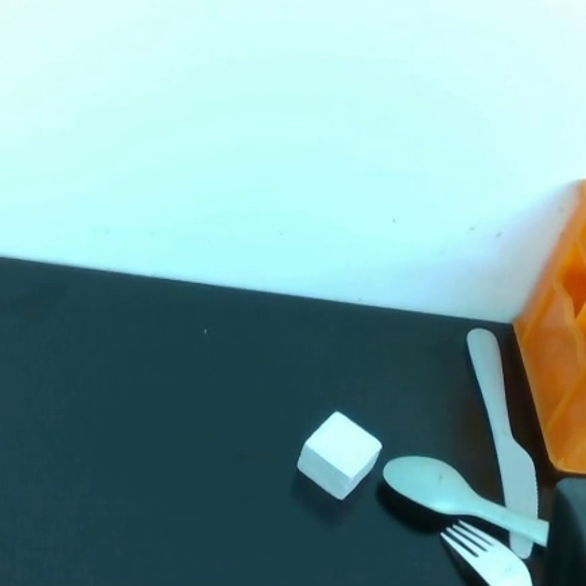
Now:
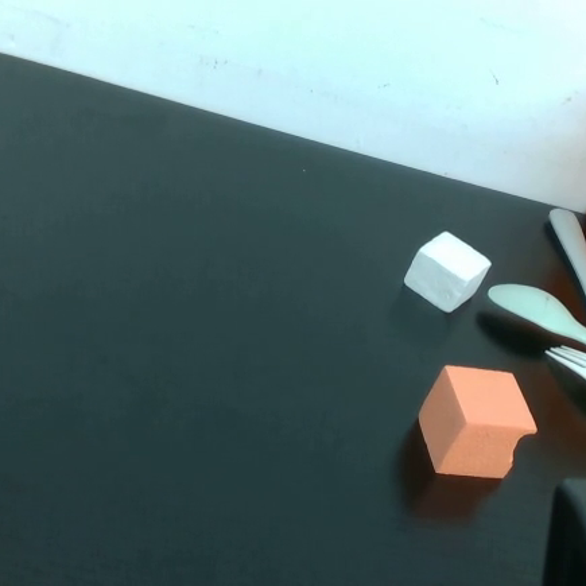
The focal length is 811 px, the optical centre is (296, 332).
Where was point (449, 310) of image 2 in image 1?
[341, 497]
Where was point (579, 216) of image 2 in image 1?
[501, 331]
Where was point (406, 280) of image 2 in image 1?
[298, 465]
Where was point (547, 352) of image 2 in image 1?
[442, 534]
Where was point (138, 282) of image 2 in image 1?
[9, 532]
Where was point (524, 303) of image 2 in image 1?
[416, 485]
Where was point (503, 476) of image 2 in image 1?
out of view
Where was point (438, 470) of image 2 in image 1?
out of view
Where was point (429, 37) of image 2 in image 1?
[316, 187]
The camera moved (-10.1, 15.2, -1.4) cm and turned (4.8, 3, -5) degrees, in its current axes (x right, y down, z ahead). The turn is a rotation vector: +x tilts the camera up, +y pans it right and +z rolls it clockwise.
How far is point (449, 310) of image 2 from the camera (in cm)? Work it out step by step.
In image 1: (341, 497)
Lens distortion: small
Without the rotation = (341, 497) rotated by (-4.8, -3, 5) degrees = (281, 570)
Disparity in y = 570 - 310 = 260 px
Pixels from centre = 570 - 332 = 238 px
Depth = (focal length * move down - pixels from centre * move ahead) / disparity = (811 * 15.2 - 238 * (-1.4)) / 260 = (12327.2 - (-333.2)) / 260 = 12660.4 / 260 = 48.7 cm
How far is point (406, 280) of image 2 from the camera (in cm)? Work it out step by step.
In image 1: (298, 465)
Lens distortion: small
Without the rotation = (298, 465) rotated by (-4.8, -3, 5) degrees = (240, 534)
Disparity in y = 534 - 280 = 254 px
Pixels from centre = 534 - 332 = 202 px
Depth = (focal length * move down - pixels from centre * move ahead) / disparity = (811 * 15.2 - 202 * (-1.4)) / 254 = (12327.2 - (-282.8)) / 254 = 12610 / 254 = 49.6 cm
